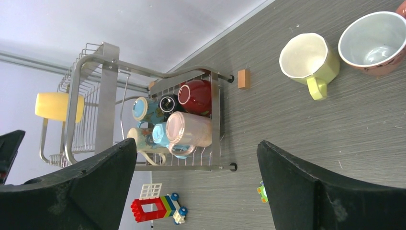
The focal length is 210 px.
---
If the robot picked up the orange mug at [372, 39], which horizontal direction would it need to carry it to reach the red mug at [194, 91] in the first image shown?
left
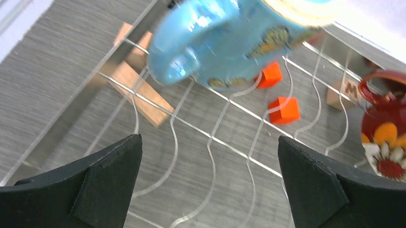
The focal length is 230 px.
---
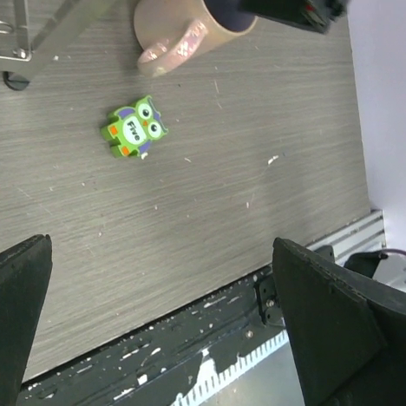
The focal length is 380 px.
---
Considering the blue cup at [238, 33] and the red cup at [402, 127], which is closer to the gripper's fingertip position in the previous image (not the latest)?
blue cup
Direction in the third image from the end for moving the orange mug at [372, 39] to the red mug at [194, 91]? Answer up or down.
down
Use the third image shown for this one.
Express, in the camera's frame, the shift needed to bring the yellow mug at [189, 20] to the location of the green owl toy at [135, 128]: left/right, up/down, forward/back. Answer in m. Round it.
0.06 to the left, 0.09 down and 0.05 forward
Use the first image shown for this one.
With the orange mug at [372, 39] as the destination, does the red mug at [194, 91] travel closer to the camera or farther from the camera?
closer
